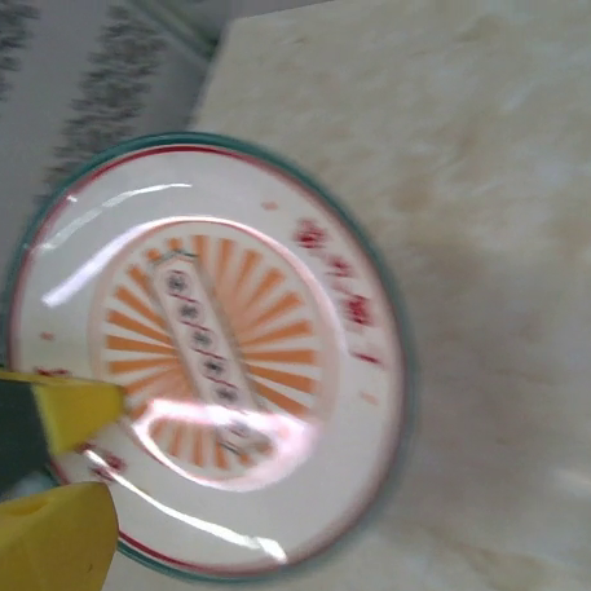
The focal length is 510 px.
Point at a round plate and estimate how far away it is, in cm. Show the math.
Position in the image: (193, 274)
Edge pixels: (62, 188), (357, 519)
Size in pixels = √((357 - 62)² + (519 - 188)²) = 443 px
Real size ≈ 19.8 cm
Distance = focal length · real size / size in pixels = 510 · 19.8 / 443 = 22.8 cm
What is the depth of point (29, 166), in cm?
56.1
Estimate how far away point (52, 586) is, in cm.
7.6
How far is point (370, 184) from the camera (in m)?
0.433
